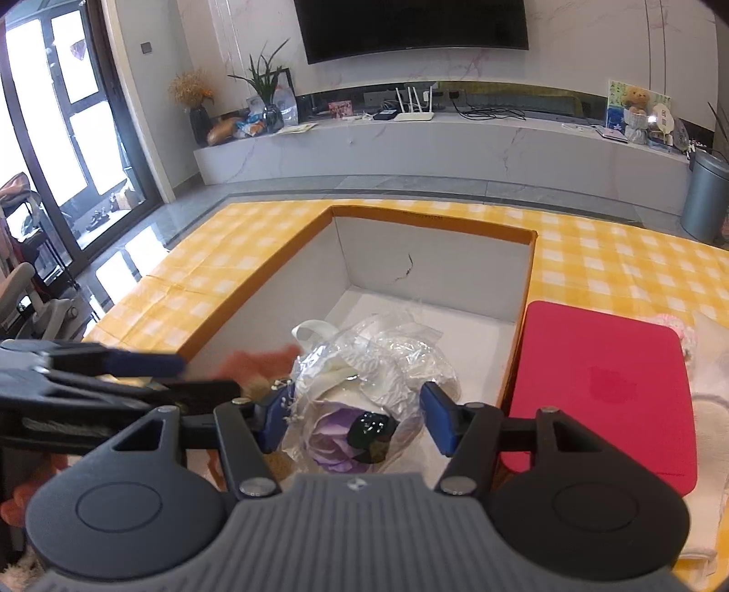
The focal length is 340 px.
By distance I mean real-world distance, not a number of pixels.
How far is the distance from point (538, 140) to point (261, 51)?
5.677ft

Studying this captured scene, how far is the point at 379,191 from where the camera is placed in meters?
1.61

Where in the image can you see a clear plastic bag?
(365, 364)

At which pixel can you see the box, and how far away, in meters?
[433,223], 0.307 meters

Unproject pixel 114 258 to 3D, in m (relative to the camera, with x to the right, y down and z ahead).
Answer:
(-1.634, -0.323, 1.826)

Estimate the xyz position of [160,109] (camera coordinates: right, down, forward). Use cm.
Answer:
(-150.3, -149.1, 192.4)

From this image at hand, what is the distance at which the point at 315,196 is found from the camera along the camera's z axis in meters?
1.71

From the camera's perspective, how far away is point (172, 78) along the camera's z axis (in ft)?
6.15

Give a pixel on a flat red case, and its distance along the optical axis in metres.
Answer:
(592, 387), 0.148 metres

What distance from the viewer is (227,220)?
675 millimetres

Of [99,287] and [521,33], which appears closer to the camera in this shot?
[521,33]

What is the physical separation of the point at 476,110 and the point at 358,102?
0.69m

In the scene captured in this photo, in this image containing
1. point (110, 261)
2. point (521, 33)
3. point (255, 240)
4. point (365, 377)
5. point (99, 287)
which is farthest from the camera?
point (110, 261)

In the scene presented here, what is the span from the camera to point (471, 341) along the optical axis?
12.92 inches

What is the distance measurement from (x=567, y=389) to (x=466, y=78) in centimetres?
182.6

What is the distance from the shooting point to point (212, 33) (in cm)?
163.8

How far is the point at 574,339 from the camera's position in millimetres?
175

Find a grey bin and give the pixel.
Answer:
[704,201]

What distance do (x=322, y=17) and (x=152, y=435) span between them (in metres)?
2.04

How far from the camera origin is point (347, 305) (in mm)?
396

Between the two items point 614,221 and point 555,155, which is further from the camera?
point 555,155
